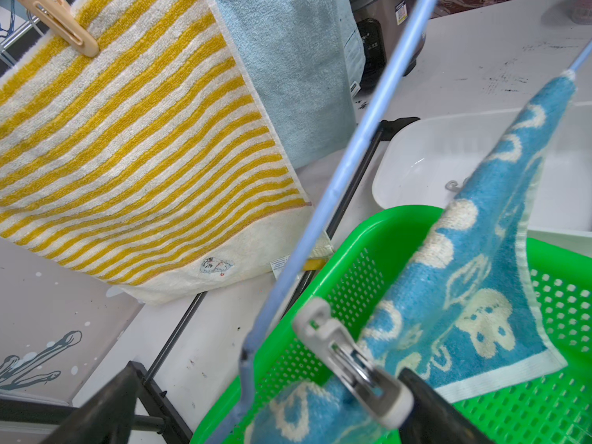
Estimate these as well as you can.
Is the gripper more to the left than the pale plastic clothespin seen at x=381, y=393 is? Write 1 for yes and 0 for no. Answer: 1
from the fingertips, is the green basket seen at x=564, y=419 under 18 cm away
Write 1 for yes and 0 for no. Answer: 0
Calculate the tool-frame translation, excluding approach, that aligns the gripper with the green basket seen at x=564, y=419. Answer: 24.8 cm to the right, 14.2 cm down
